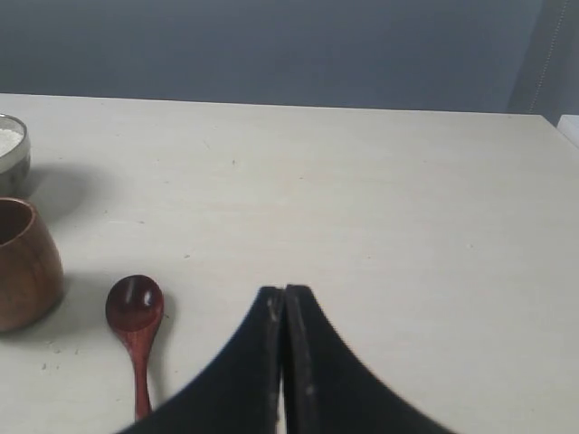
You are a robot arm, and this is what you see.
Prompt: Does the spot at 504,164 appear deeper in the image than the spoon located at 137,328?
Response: yes

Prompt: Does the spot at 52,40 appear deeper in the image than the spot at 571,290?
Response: yes

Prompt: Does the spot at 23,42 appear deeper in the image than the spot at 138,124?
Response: yes

